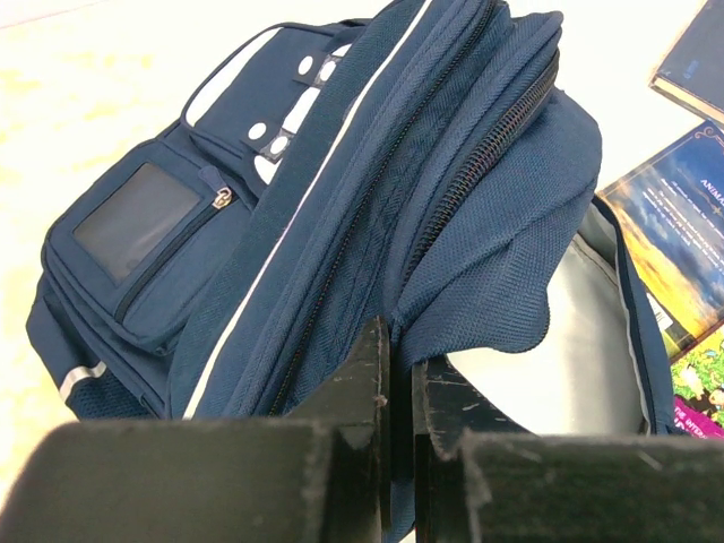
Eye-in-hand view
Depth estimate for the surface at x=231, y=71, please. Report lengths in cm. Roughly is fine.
39
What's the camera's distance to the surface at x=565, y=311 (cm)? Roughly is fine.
39
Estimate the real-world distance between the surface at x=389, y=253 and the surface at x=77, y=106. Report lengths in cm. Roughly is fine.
48
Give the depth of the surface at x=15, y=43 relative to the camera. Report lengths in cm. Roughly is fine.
52
